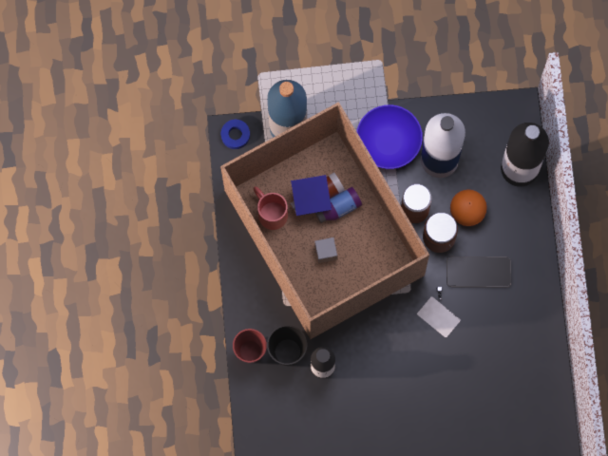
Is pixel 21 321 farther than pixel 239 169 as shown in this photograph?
Yes

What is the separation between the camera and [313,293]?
501.2 cm

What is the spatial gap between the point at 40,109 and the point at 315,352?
1457 millimetres

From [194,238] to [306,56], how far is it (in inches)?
23.26

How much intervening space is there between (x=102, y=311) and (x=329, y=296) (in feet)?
3.349

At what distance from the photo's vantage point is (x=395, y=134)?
5095 mm

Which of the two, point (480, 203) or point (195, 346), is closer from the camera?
point (480, 203)

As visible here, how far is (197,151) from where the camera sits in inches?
233.72

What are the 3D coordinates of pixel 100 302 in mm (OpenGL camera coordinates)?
(-541, -198, -5844)

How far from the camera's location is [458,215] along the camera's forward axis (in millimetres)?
4990

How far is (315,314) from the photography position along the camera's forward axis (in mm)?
5001

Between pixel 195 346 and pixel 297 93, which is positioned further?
pixel 195 346

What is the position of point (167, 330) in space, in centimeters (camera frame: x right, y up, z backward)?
(-36.1, -27.0, -582.6)

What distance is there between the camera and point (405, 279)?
4935 mm

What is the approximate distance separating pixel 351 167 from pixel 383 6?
106.2 centimetres

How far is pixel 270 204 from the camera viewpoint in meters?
5.056

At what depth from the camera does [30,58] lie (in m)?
5.999
